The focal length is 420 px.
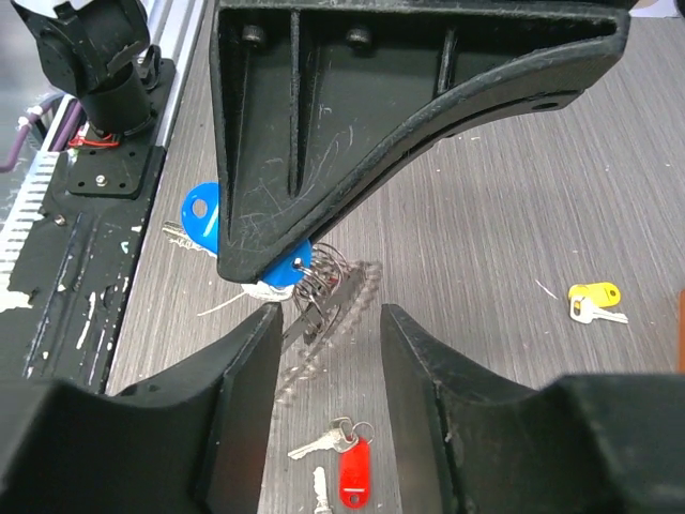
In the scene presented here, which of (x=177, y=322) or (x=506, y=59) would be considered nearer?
(x=506, y=59)

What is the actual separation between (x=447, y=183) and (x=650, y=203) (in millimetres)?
214

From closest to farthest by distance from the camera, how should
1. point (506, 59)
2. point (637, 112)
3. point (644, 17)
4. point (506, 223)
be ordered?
point (506, 59) < point (506, 223) < point (637, 112) < point (644, 17)

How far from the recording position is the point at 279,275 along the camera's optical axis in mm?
136

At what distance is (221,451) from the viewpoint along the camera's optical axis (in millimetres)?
69

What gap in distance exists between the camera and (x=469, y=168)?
0.449 m

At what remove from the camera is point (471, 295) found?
0.380 meters

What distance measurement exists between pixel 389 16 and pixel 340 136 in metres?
0.032

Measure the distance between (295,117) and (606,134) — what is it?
0.499 metres

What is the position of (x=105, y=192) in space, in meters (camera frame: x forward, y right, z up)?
(0.406, -0.225, 0.068)

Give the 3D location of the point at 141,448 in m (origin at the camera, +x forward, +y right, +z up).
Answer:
(0.049, -0.023, -0.022)

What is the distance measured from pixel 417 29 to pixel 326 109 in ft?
0.104

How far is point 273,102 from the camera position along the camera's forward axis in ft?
0.404

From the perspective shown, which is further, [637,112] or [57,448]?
[637,112]

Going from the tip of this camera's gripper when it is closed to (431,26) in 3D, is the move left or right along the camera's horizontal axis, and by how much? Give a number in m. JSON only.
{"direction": "right", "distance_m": 0.025}

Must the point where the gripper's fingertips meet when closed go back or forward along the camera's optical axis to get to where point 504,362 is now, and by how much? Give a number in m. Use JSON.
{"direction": "forward", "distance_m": 0.203}

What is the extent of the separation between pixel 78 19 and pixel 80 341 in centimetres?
25.0

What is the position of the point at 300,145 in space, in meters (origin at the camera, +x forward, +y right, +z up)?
(0.120, -0.010, 0.033)

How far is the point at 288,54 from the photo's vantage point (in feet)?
0.392

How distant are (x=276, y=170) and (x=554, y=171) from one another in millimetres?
419

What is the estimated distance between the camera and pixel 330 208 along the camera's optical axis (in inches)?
4.80

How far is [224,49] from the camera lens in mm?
113

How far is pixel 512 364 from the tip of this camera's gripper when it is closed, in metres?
0.260

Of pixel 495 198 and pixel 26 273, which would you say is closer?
pixel 26 273

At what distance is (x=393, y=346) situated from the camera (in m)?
0.112

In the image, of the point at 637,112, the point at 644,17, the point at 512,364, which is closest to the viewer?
the point at 512,364

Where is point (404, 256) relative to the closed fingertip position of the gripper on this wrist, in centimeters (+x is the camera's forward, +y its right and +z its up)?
(24.6, 6.5, 2.3)
